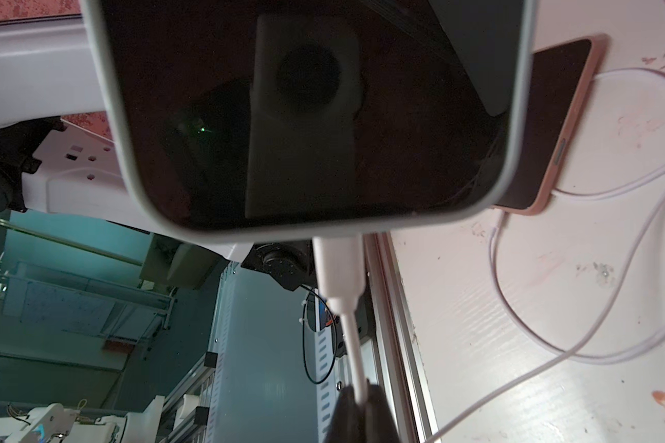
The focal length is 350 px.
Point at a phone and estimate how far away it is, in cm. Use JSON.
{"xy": [564, 66], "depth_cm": 29.8}
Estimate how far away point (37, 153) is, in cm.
28.4
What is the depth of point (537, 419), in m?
0.23
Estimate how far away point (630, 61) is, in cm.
26.7
